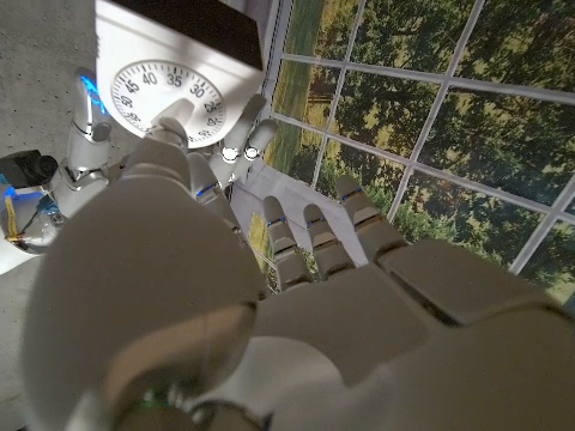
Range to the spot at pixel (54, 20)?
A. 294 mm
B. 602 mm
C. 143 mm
B. 602 mm
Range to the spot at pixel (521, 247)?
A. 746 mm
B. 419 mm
B. 419 mm
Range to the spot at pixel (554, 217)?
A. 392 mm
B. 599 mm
A. 392 mm
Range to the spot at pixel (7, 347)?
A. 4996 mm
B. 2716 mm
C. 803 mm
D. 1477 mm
C. 803 mm
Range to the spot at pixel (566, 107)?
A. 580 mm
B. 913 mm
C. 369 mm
C. 369 mm
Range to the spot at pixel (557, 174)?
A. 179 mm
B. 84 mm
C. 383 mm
C. 383 mm
